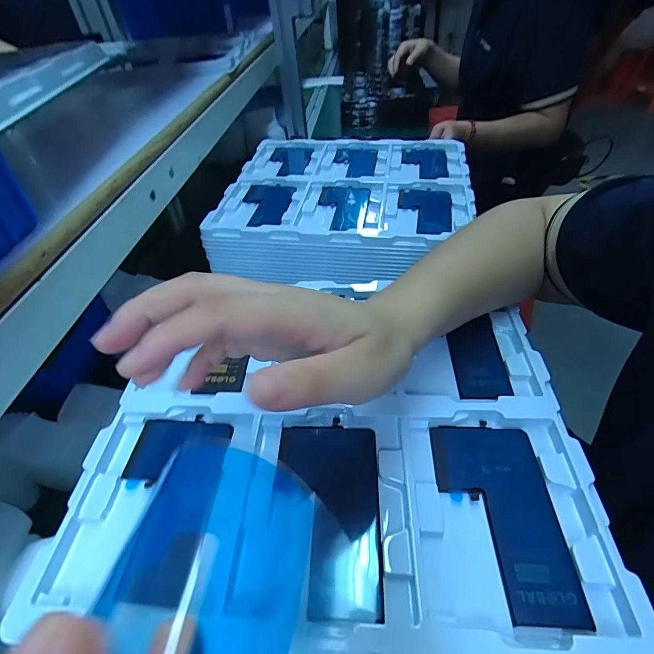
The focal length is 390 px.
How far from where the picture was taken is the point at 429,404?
27.7cm

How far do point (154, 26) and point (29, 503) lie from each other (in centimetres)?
85.4

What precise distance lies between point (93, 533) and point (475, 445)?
246 mm

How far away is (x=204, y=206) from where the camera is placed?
1.068m

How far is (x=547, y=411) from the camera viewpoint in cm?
26.8

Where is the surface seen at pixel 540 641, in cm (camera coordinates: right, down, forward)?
(10.6, 15.6, 19.2)

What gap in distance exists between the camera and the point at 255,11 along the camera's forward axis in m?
0.788

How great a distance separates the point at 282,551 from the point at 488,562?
11.5 cm

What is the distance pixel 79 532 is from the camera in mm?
233

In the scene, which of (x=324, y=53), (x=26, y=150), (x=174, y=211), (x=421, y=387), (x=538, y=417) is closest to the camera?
(x=538, y=417)

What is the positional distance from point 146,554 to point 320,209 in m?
0.402

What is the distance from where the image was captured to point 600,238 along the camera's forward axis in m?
0.260

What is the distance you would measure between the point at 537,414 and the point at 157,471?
26.0cm

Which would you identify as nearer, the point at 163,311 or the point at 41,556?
the point at 163,311

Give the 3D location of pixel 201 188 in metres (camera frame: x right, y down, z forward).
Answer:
(-0.328, -0.363, 1.017)

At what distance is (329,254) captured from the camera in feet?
1.479

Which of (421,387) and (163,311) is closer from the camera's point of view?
(163,311)

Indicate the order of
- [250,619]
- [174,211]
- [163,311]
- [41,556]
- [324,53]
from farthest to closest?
1. [324,53]
2. [174,211]
3. [41,556]
4. [250,619]
5. [163,311]

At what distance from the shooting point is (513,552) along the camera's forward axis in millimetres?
215

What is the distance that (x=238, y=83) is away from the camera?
0.604 meters

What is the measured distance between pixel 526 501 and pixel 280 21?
3.084 ft

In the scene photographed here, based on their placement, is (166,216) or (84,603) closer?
(84,603)

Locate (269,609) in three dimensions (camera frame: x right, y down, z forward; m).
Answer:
(-0.030, 0.147, 0.202)
